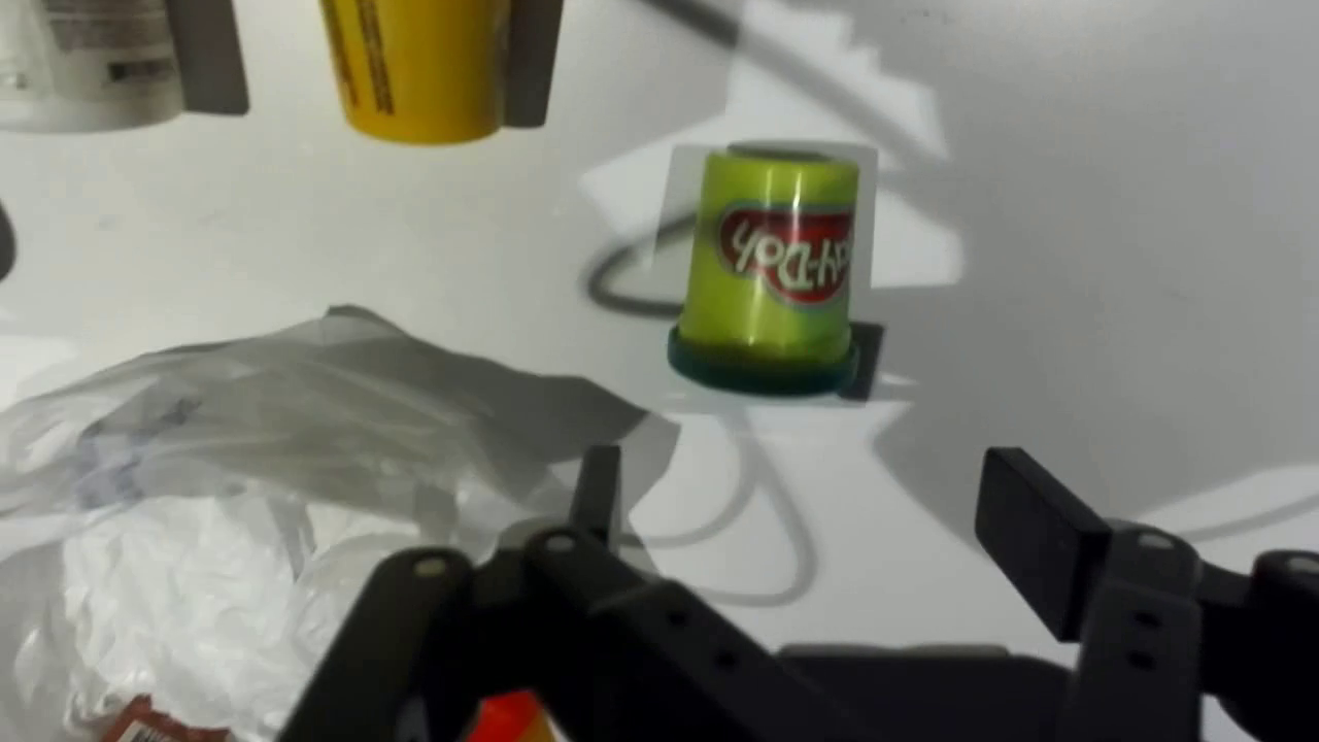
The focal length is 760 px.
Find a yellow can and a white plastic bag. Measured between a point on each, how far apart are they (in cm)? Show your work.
Yellow can: pixel (418, 49), depth ≈ 15.7 cm
White plastic bag: pixel (227, 472), depth ≈ 18.2 cm
Gap in the image plane ≈ 10.6 cm
Depth gap = 18.2 - 15.7 = 2.5 cm
Straight-line distance = √(gap in the image plane² + depth gap²) = √(10.6² + 2.5²) = 10.9 cm
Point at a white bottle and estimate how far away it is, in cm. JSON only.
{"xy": [89, 63], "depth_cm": 16.4}
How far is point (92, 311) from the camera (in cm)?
24.1
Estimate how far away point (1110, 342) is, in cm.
22.3
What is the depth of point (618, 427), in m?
0.249
